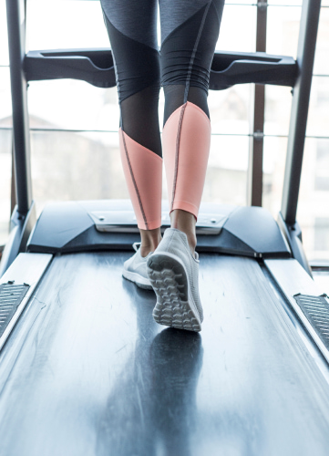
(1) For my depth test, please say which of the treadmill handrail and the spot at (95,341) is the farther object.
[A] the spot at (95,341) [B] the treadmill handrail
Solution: B
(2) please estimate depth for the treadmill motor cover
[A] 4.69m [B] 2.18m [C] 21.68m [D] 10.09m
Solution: B
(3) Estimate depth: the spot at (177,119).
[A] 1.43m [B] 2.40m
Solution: A
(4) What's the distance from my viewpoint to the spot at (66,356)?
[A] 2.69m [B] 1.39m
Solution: B
